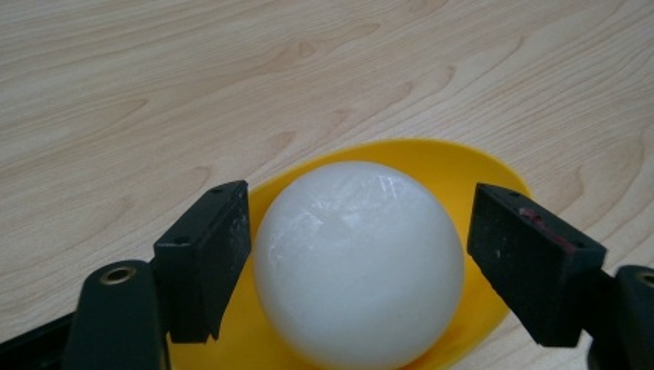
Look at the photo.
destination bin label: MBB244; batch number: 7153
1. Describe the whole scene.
A smooth white ball sits in a yellow dish on a light wood-grain surface. Two black gripper fingers are positioned on either side of the ball. The rest of the surface in view is clear.
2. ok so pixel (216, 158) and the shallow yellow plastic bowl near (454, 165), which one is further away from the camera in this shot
pixel (216, 158)
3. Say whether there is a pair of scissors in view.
No, there isn't.
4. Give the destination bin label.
MBB244
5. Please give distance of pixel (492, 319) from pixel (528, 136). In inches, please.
6.0
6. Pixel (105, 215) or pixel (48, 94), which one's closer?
pixel (105, 215)
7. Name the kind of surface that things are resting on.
A light wood-grain surface
